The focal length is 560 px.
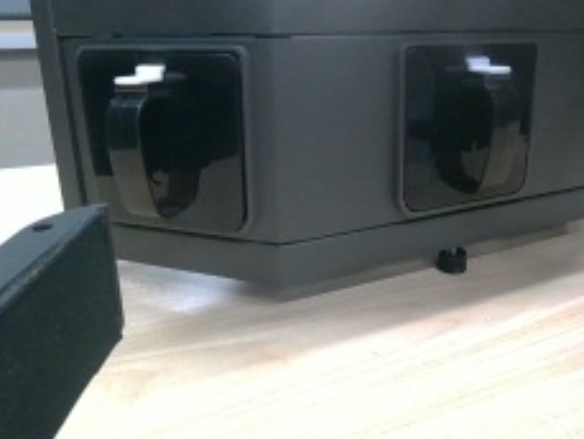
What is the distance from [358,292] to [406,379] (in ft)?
0.24

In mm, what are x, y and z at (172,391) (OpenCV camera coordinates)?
(-42, 61, 202)

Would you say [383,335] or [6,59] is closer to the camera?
[383,335]

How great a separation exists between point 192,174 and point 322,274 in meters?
0.07

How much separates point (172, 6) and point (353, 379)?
166mm

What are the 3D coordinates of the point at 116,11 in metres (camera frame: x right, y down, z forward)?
(-0.076, -0.091, 0.241)

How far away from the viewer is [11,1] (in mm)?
1736

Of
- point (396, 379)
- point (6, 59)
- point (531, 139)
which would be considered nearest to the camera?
point (396, 379)

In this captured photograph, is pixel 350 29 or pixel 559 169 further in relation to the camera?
pixel 559 169

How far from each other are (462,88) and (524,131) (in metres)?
0.05

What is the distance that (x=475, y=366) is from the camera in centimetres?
21.0

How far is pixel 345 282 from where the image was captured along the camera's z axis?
0.931ft

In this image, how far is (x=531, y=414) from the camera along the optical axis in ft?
0.59

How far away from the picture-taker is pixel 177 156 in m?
0.24

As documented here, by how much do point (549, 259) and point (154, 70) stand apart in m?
0.23

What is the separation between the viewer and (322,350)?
0.737 feet

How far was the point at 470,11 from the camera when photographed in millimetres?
244

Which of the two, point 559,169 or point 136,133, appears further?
point 559,169

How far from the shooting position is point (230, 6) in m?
0.22

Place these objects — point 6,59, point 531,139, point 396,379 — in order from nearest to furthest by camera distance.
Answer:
point 396,379 < point 531,139 < point 6,59

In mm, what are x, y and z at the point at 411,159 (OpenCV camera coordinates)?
(57, -28, 258)

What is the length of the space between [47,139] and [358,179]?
4.915 feet

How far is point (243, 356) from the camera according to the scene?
22.3cm
